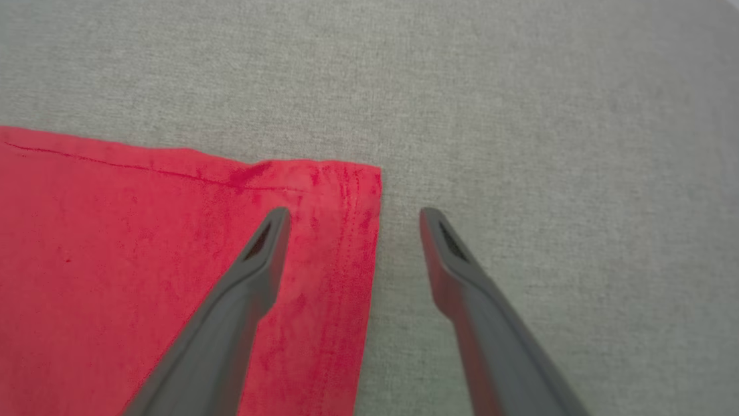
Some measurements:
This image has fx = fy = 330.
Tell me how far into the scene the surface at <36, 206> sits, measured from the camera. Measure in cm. 14.4
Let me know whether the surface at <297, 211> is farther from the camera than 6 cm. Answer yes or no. yes
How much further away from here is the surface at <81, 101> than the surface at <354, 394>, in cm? 2.8
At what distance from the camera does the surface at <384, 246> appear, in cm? 15.3
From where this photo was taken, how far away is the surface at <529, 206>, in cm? 16.5
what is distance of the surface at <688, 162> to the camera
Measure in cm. 18.2
